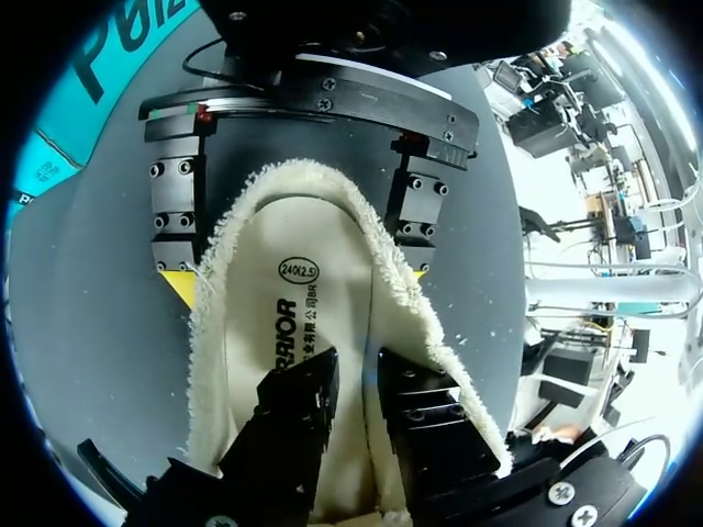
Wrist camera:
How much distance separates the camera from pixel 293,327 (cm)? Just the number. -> 9.9
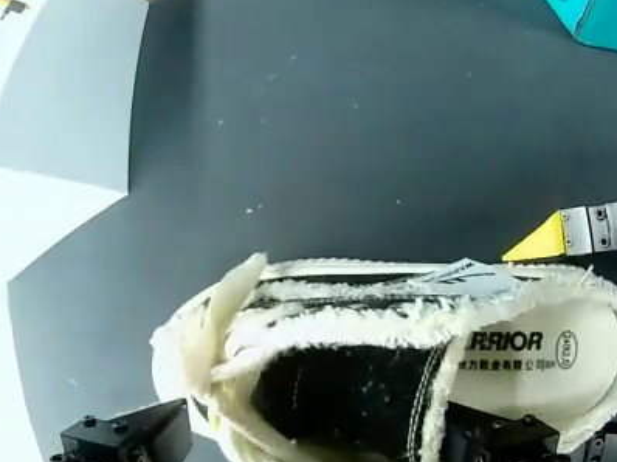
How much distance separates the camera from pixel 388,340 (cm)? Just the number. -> 7.2
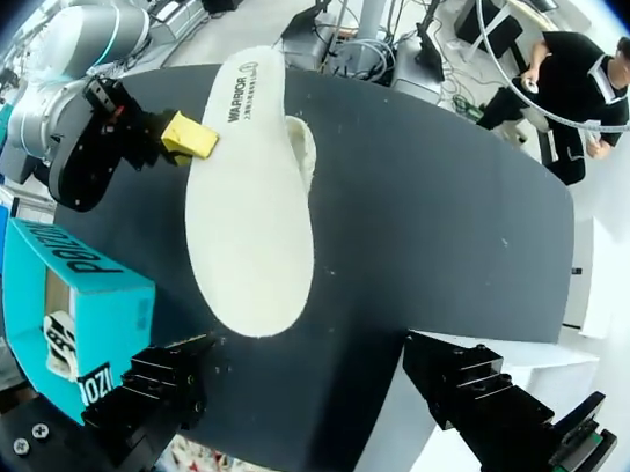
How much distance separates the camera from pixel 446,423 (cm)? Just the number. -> 5.6
